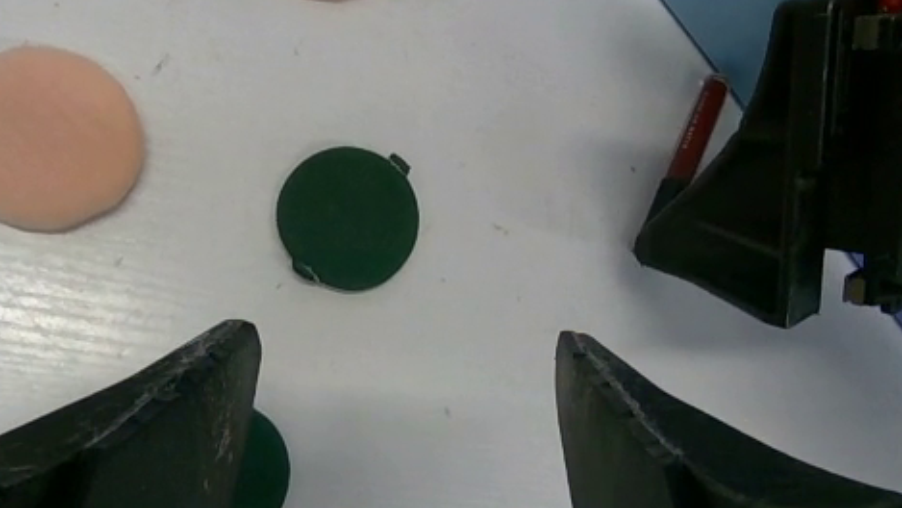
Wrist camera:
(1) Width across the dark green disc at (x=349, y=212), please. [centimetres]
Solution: about 5.3 cm
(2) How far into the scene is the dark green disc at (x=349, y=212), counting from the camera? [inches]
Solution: about 10.9 in
